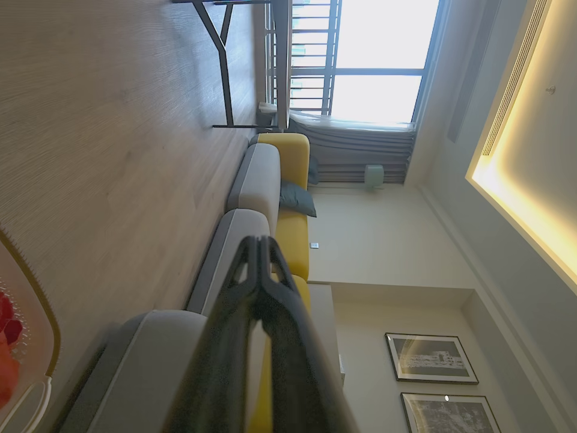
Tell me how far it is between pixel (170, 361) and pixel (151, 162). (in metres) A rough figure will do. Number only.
0.7
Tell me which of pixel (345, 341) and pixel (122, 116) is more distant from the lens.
pixel (345, 341)
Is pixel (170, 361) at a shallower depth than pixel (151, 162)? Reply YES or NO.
YES.
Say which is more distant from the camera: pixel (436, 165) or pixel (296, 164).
pixel (436, 165)
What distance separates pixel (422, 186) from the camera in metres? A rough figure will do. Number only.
4.1
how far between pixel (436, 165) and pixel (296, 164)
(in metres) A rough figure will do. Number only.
1.9
